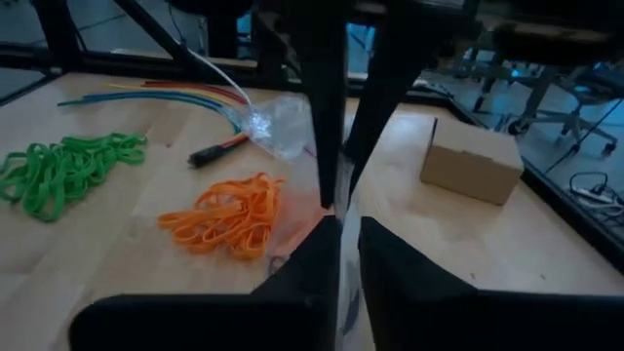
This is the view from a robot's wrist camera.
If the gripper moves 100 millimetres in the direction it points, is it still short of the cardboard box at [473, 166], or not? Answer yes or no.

yes

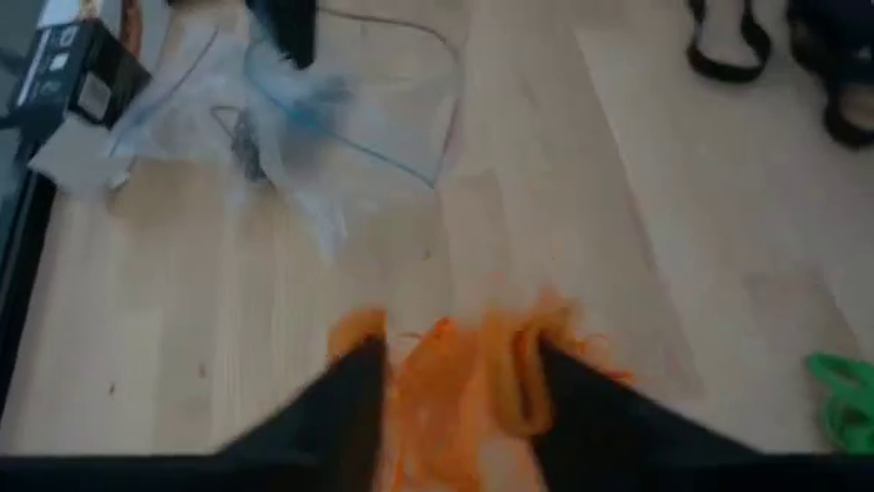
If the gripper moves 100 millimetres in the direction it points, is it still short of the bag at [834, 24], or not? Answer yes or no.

yes

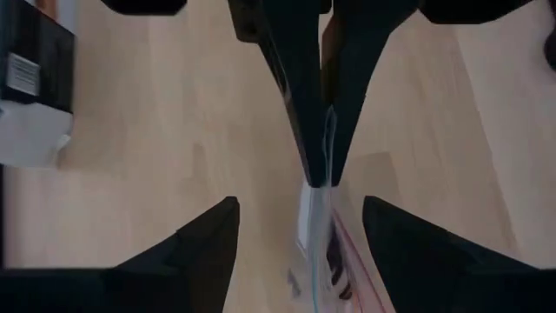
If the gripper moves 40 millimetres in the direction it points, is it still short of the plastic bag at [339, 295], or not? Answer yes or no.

yes

